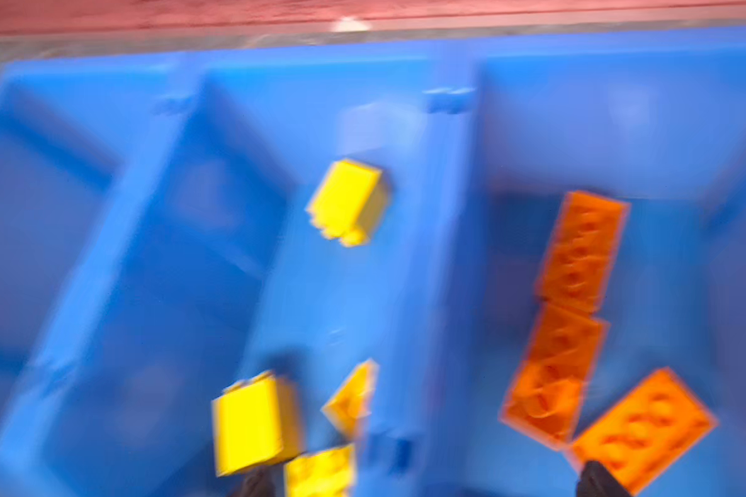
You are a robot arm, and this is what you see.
<question>If the image were flipped top-to-bottom, would the orange brick at (660, 421) lie to the right or left of the yellow lego at (257, 421)?</question>
<answer>Right</answer>
<question>If the picture were rotated 90 degrees to the right, would the orange brick at (660, 421) sit below or above the yellow cube at (320, 475)?</question>
<answer>Below</answer>
